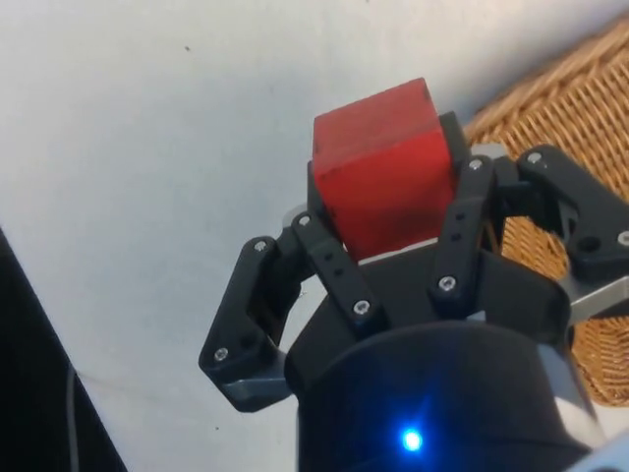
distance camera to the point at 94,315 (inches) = 20.8
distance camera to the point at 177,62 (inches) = 14.9
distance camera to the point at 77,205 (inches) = 17.8
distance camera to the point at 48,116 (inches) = 16.0
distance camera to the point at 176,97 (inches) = 15.5
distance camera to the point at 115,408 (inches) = 24.2
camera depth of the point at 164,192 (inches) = 17.4
